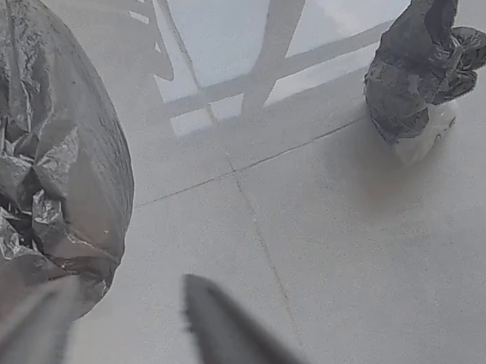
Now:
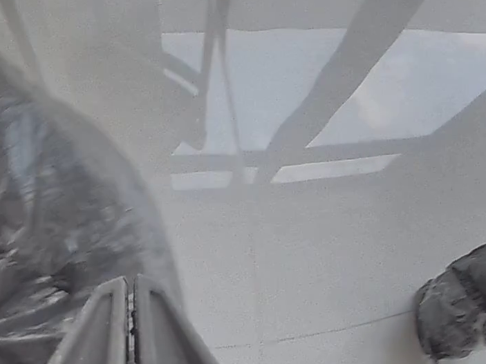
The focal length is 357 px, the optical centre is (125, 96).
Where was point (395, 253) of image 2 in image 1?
[335, 72]
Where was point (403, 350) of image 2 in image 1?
[373, 152]
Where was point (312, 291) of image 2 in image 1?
[266, 120]
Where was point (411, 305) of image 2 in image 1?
[365, 112]
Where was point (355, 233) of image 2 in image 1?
[291, 64]
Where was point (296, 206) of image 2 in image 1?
[232, 57]
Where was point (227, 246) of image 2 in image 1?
[182, 104]
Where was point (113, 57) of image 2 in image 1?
out of view
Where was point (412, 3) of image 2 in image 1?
out of view
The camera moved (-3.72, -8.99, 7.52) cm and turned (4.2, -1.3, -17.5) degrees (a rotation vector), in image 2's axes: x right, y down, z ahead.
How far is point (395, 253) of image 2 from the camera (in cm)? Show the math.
Same point in image 1: (335, 72)
Lens distortion: too large to triangulate
Depth by eye ≈ 30.5 cm
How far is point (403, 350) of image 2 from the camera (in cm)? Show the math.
Same point in image 1: (373, 152)
Lens distortion: too large to triangulate
Depth by eye ≈ 25.1 cm
